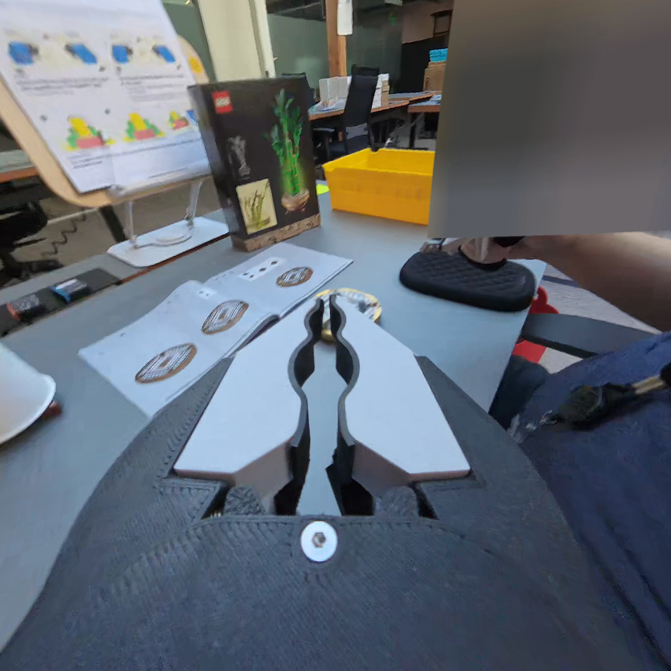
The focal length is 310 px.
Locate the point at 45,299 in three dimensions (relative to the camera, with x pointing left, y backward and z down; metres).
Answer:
(0.478, -0.494, -0.060)

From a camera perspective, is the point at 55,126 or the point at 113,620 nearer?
the point at 113,620

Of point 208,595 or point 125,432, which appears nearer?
point 208,595

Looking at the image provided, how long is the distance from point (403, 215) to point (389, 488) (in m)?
0.675

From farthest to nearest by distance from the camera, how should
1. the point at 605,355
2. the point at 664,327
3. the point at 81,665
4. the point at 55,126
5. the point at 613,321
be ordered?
1. the point at 613,321
2. the point at 55,126
3. the point at 664,327
4. the point at 605,355
5. the point at 81,665

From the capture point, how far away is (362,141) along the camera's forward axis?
2.663 m

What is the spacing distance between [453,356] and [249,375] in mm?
308

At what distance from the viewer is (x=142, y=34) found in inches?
19.21

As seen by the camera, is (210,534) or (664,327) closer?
(210,534)

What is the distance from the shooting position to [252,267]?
1.776 feet

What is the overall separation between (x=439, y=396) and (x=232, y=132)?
55.6cm

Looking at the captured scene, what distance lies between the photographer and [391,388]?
3.34 inches

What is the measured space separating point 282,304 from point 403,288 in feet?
0.603

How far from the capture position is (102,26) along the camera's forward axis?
0.451m

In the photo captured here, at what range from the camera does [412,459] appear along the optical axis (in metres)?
0.067

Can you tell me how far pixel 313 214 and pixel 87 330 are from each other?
1.500ft

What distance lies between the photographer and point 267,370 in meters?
0.091

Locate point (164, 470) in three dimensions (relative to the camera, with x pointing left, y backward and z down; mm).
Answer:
(36, -65, 28)

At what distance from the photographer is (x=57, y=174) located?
16.95 inches

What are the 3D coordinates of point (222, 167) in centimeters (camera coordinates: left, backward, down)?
(18.8, -49.7, -27.9)

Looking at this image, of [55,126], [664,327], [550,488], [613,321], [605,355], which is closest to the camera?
[550,488]

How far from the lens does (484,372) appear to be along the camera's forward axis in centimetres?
33.3

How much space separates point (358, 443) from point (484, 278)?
439mm
